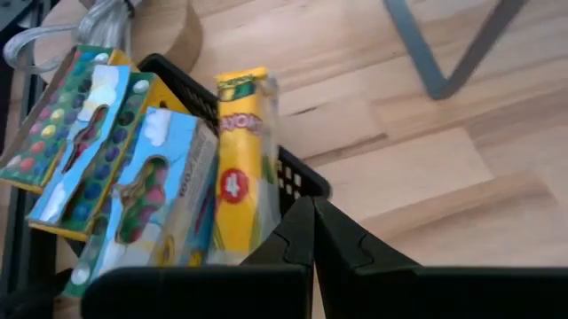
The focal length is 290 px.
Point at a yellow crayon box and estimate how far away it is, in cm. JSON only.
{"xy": [241, 159], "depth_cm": 12.4}
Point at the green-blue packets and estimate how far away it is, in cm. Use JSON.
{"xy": [106, 150], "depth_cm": 11.1}
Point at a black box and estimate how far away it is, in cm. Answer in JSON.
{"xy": [297, 173], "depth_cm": 15.0}
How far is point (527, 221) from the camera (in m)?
0.174
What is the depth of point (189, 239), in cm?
11.1
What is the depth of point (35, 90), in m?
0.254
